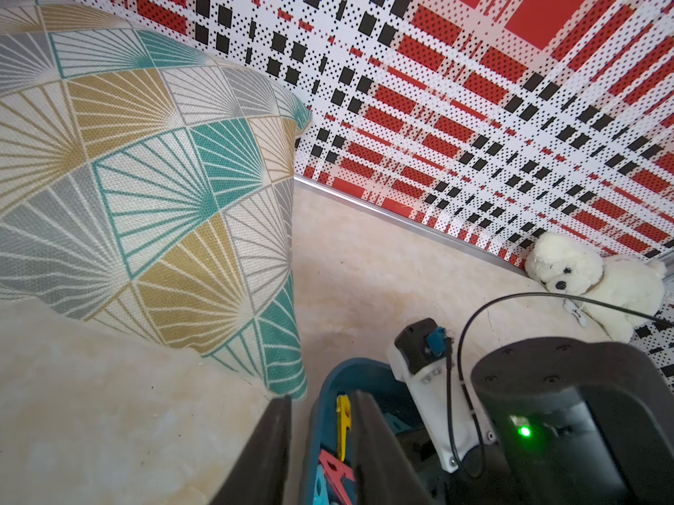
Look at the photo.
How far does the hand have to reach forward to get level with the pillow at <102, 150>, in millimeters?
131 millimeters

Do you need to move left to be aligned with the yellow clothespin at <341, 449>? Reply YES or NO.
NO

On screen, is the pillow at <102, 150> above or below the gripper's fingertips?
above

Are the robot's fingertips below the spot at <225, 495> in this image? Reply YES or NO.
NO

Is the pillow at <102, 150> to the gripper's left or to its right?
left

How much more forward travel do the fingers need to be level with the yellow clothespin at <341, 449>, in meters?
0.105 meters

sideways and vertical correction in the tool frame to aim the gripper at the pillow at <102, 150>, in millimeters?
141 millimeters left, 59 millimeters up

